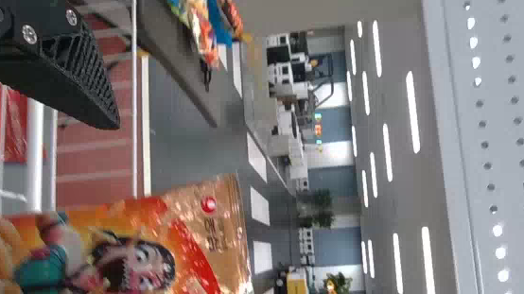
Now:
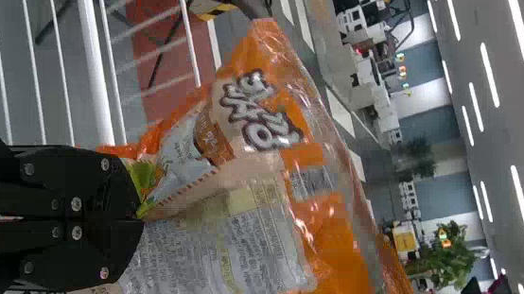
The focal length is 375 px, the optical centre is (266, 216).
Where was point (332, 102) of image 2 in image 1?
[251, 147]
